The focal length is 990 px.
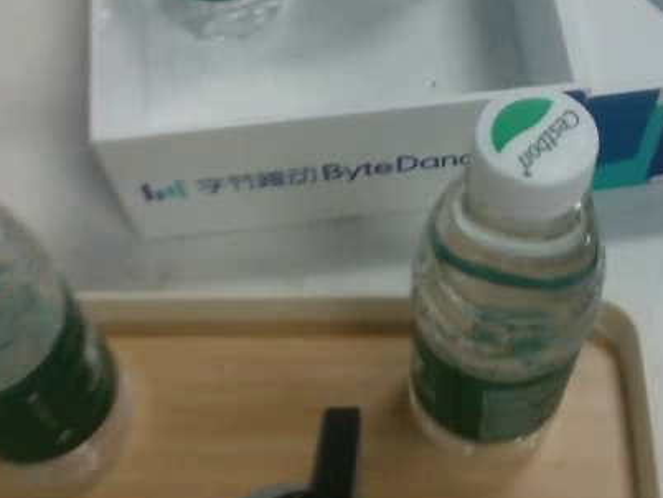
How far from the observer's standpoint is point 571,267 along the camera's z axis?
274mm

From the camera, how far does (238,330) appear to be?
433 millimetres

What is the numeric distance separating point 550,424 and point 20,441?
19.6cm

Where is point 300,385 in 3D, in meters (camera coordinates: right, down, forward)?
(-0.013, 0.057, 0.419)

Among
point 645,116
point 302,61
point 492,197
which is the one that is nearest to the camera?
point 492,197

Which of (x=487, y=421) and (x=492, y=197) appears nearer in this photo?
(x=492, y=197)

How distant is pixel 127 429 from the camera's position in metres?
0.410

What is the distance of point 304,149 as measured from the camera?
0.408 m

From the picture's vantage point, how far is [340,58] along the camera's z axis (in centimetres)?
49.7

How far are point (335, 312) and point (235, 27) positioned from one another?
16.5cm

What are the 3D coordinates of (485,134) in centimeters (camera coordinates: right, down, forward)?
(3.9, -2.9, 25.0)

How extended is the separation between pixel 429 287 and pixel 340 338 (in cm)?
13.4

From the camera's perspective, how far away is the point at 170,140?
0.396m

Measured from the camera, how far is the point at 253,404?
0.417m

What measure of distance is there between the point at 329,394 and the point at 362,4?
21.0cm

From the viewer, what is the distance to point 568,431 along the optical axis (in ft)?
1.315

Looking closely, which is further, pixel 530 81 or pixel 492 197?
pixel 530 81

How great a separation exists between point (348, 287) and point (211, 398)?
76 millimetres

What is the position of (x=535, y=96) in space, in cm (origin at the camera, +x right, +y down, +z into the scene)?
(5.2, -3.9, 25.4)

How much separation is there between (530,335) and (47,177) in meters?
0.272

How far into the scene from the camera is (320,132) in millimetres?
399

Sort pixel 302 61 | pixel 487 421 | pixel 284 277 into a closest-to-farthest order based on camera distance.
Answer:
pixel 487 421, pixel 284 277, pixel 302 61
